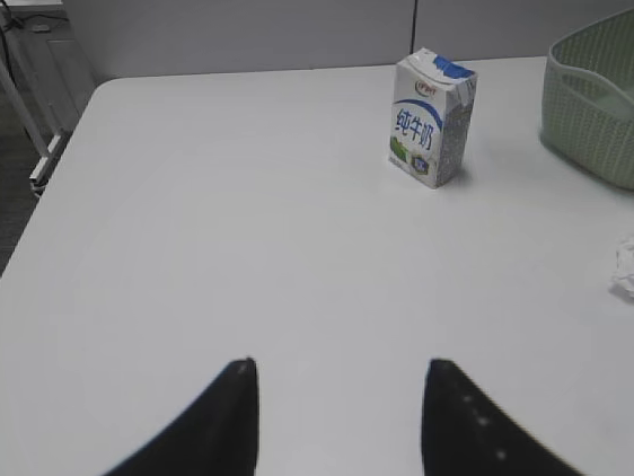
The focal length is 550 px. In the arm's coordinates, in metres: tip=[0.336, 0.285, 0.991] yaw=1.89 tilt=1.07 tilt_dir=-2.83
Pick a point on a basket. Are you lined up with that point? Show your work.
Basket: pixel (621, 102)
Going straight down, the gripper lands: below the picture
Gap right in the picture ≈ 0.231 m
Gap up in the picture ≈ 0.335 m
Picture right, in the arm's axes = (cos(yaw), sin(yaw)) = (cos(1.89), sin(1.89)) = (-0.314, 0.949)
Picture up, in the arm's axes = (-sin(yaw), cos(yaw)) = (-0.949, -0.314)
Move = gap right · picture right + gap up · picture up = 0.231 · (-0.314, 0.949) + 0.335 · (-0.949, -0.314) = (-0.390, 0.114) m
New position = tip + move = (0.336, 0.285) + (-0.390, 0.114) = (-0.054, 0.399) m
Distance to move = √((-0.390)² + 0.114²) = 0.406 m
Lined up (within 0.02 m)? 0.406 ≥ 0.02, so no
